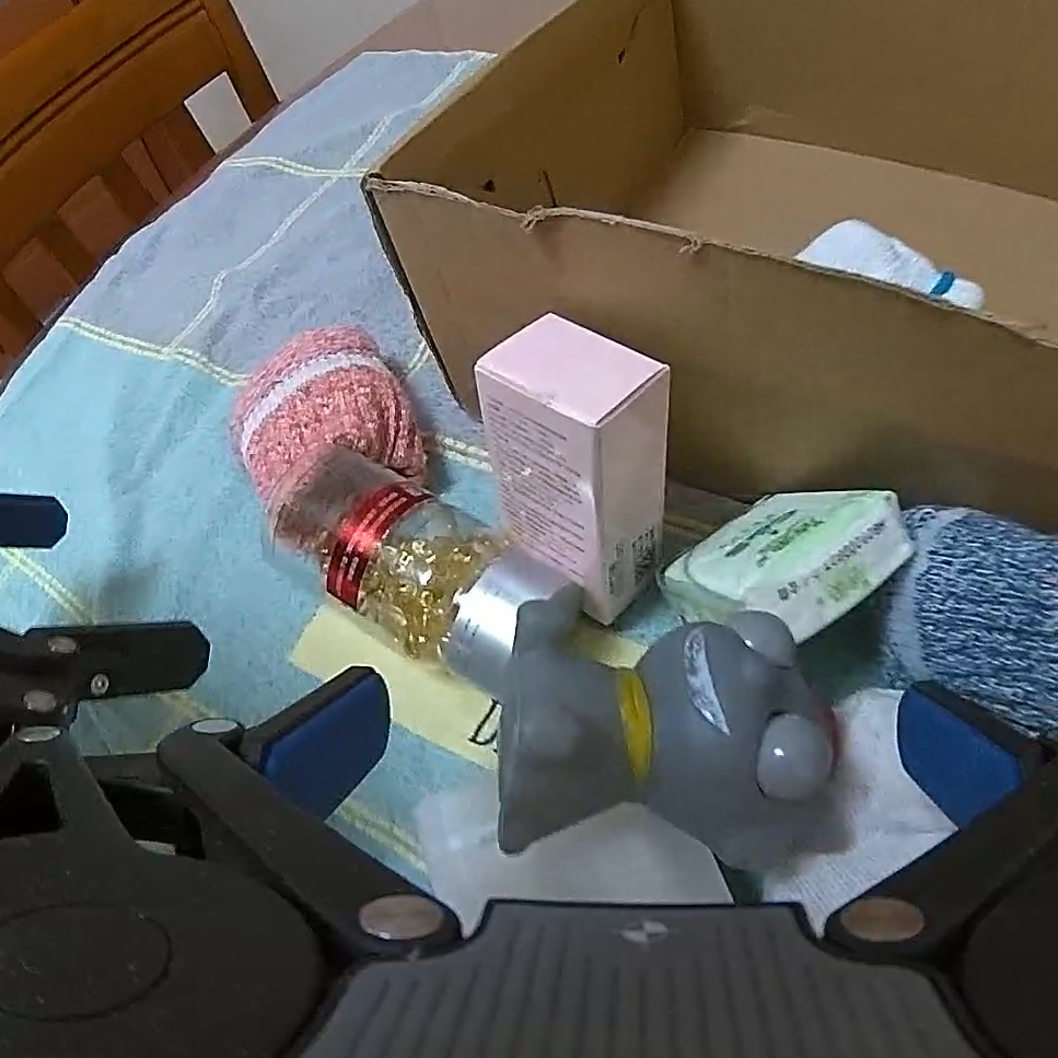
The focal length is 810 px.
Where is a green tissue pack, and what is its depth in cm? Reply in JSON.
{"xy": [793, 554], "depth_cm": 18.4}
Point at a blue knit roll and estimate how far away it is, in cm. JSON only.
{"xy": [1012, 619], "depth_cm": 16.0}
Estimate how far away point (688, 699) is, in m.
0.147
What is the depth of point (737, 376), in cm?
20.2
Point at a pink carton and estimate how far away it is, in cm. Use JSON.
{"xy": [574, 455], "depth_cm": 18.9}
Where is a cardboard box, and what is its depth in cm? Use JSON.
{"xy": [892, 357], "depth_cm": 17.1}
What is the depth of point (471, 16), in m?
0.545
